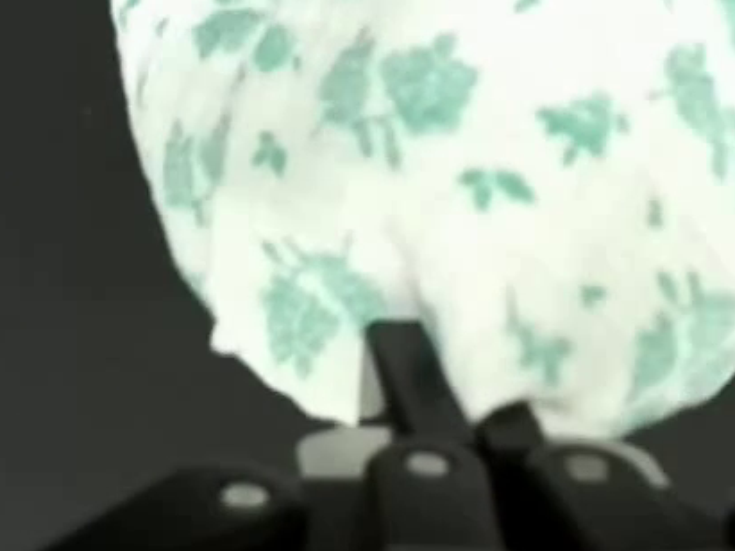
Question: How far do you reckon the spot at pixel (360,371) is from the spot at pixel (676,92) in cm? Leave out the unit.
Answer: 5.5

Question: Depth to the spot at pixel (560,414), please. Report lengths in cm. Leave out the unit.
Answer: 16.1

Question: Which is farther out, the spot at pixel (481,526) or the spot at pixel (712,58)?
Answer: spot at pixel (712,58)

Question: What's the distance from my viewpoint to the spot at pixel (156,358) in cm? Leave out the unit.
Answer: 37.6

Question: How far does the spot at pixel (360,371) lie from the point of view of this shot in cm? Leave out the unit.
Answer: 16.7

